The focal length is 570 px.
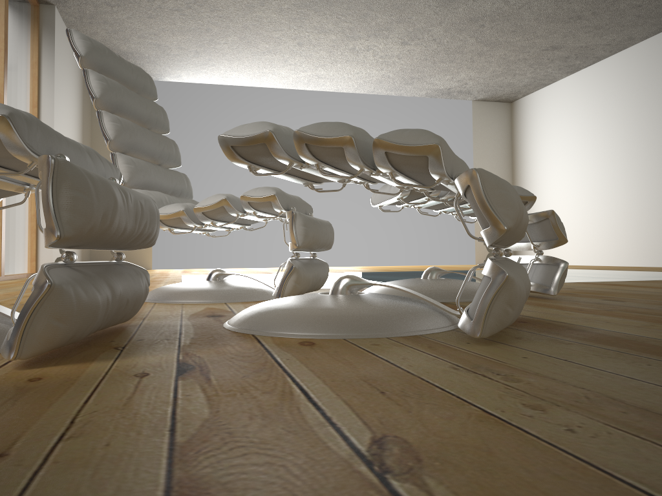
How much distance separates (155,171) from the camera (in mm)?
2141

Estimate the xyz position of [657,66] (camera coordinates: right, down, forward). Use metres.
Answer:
(3.43, -1.73, 6.03)

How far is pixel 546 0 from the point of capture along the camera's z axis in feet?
17.0

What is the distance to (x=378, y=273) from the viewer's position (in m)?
4.84

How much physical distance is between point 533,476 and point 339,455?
14 centimetres

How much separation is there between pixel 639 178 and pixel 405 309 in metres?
6.07

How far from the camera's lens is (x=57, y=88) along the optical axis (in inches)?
207

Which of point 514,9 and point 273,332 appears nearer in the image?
point 273,332

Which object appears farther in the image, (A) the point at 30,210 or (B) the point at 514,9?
(B) the point at 514,9

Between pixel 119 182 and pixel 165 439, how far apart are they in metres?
0.95

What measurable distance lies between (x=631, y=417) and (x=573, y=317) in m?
0.89

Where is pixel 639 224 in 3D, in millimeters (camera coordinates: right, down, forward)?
(3371, -70, 6258)

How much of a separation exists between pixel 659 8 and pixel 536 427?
6.13 metres

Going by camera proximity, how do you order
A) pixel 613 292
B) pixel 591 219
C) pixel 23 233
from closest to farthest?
pixel 613 292 < pixel 23 233 < pixel 591 219

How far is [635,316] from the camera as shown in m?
1.39

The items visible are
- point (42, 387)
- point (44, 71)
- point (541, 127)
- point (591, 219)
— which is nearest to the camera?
point (42, 387)

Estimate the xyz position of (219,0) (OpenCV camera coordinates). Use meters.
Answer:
(-1.00, -2.06, 5.14)

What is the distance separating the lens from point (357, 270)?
5.99 m

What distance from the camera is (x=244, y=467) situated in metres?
0.42

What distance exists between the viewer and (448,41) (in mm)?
6157

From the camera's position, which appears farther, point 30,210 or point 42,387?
point 30,210

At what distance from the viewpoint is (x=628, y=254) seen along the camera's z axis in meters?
6.42

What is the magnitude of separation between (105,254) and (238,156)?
6566mm
